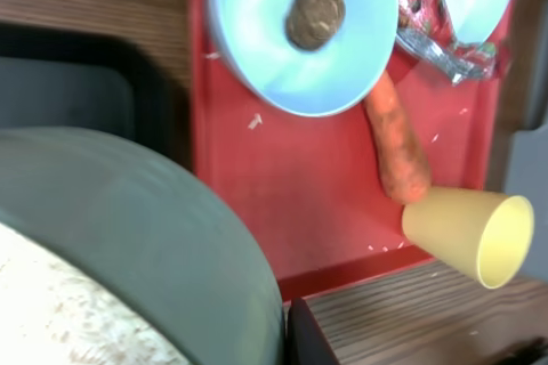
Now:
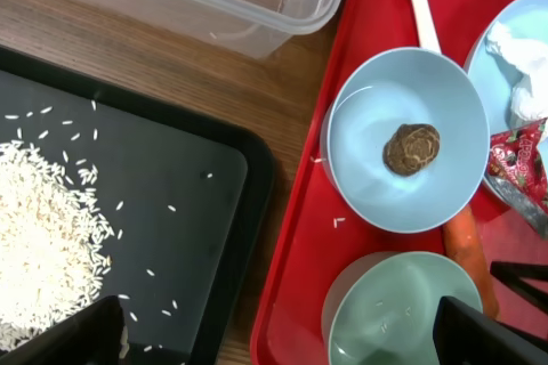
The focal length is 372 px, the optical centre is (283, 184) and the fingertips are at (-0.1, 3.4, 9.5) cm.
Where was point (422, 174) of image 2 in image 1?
[332, 44]
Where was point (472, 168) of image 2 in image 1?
[383, 24]
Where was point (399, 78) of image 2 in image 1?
out of view
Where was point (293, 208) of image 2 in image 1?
[202, 121]
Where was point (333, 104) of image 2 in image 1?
out of view
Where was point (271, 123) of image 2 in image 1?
[140, 21]
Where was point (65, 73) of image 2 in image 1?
out of view
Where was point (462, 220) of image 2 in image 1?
[381, 84]
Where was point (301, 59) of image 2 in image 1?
out of view
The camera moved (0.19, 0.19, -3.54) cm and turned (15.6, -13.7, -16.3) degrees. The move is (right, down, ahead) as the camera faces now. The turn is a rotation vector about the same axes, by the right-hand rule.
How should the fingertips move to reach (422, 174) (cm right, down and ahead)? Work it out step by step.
In image 1: (332, 44)
Lens distortion: small
Corrected for the turn = (332, 44) rotated by (-15.6, 13.7, 16.3) degrees = (445, 177)
Shift in x = 445 - 422 = 23 px
Pixels from centre = 445 - 283 = 162 px
Depth = (focal length · move right - pixels from centre · move ahead) / shift = (372 · 0.19 - 162 · (-3.54)) / 23 = (70.68 - (-573.48)) / 23 = 644.16 / 23 = 28.0 cm
Right of the camera = (x - centre x) · depth / focal length = (422 - 283) · 28.0 / 372 = 10.5 cm
Down from the camera = (y - centre y) · depth / focal length = (174 - 184) · 28.0 / 372 = -0.8 cm
Offset = (right, down, depth) - fingertips = (10.5, -0.8, 28.0) - (-0.1, 3.4, 9.5) = (10.6, -4.2, 18.5) cm
If I closed now, would that point be between the fingertips? no
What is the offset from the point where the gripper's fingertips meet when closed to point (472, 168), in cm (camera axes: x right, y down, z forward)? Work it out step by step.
In image 1: (383, 24)
Lens distortion: small
Corrected for the turn = (383, 24) rotated by (-15.6, 13.7, 16.3) degrees = (505, 170)
Shift in x = 505 - 472 = 33 px
Pixels from centre = 505 - 283 = 222 px
Depth = (focal length · move right - pixels from centre · move ahead) / shift = (372 · 0.19 - 222 · (-3.54)) / 33 = (70.68 - (-785.88)) / 33 = 856.56 / 33 = 26.0 cm
Right of the camera = (x - centre x) · depth / focal length = (472 - 283) · 26.0 / 372 = 13.2 cm
Down from the camera = (y - centre y) · depth / focal length = (168 - 184) · 26.0 / 372 = -1.1 cm
Offset = (right, down, depth) - fingertips = (13.2, -1.1, 26.0) - (-0.1, 3.4, 9.5) = (13.3, -4.5, 16.5) cm
If I closed now, would that point be between the fingertips? no
